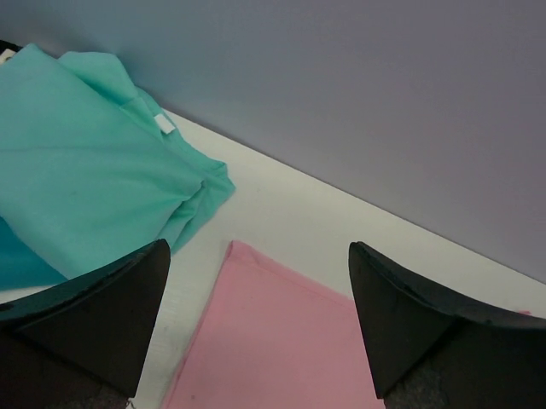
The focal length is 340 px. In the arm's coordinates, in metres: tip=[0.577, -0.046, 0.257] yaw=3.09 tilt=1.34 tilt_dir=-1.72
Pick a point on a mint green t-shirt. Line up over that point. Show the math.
Mint green t-shirt: pixel (85, 170)
Going straight down, the gripper lands at: (182, 313)
Offset right in the picture ≈ -0.111 m
Offset up in the picture ≈ 0.109 m
Picture right, in the arm's axes = (cos(yaw), sin(yaw)) = (cos(3.09), sin(3.09)) = (-0.999, 0.052)
Picture up, in the arm's axes = (-sin(yaw), cos(yaw)) = (-0.052, -0.999)
Move = offset right × picture right + offset up × picture up = -0.111 × (-0.999, 0.052) + 0.109 × (-0.052, -0.999) = (0.105, -0.115) m
Target = tip + move = (0.577, -0.046) + (0.105, -0.115) = (0.682, -0.161) m
Distance to move = √(0.105² + (-0.115)²) = 0.156 m
Lined up before the move (within 0.02 m)? 0.156 ≥ 0.02, so no
